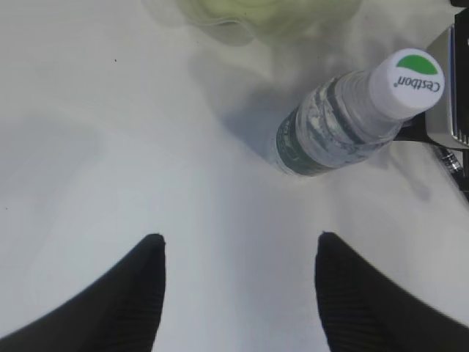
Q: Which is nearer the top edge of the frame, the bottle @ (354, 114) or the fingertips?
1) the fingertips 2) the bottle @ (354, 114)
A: 2
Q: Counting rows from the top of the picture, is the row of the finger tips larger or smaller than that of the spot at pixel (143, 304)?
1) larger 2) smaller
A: 2
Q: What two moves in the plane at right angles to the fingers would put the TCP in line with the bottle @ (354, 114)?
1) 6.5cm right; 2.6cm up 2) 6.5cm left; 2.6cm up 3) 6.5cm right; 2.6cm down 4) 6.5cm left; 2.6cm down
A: 1
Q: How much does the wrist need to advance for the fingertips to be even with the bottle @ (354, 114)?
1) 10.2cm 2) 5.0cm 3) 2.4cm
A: 1
